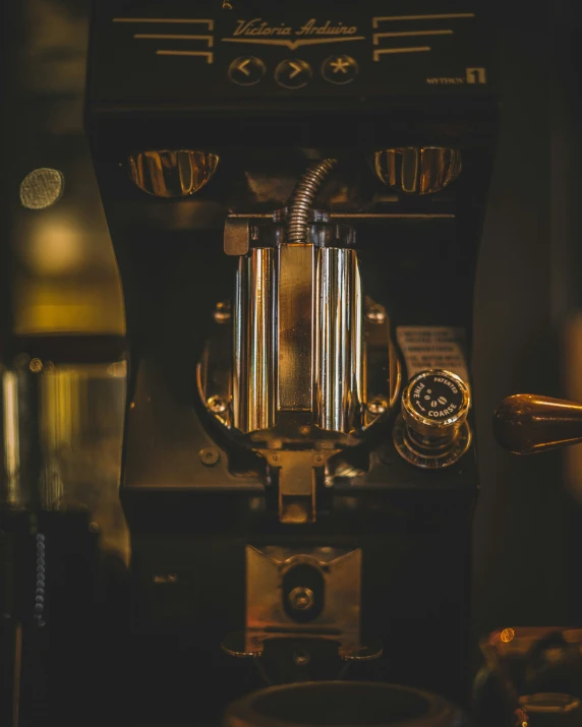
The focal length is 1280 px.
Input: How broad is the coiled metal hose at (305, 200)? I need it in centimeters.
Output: about 1.1 centimeters
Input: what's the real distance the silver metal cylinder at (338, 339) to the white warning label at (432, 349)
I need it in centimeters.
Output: about 6.2 centimeters
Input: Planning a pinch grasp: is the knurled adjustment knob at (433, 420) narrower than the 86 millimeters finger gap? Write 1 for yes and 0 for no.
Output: 1
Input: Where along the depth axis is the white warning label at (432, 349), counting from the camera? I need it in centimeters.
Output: about 66.0 centimeters
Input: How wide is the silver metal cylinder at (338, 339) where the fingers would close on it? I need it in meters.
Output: about 0.022 meters
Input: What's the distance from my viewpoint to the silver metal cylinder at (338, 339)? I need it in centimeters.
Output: about 62.4 centimeters
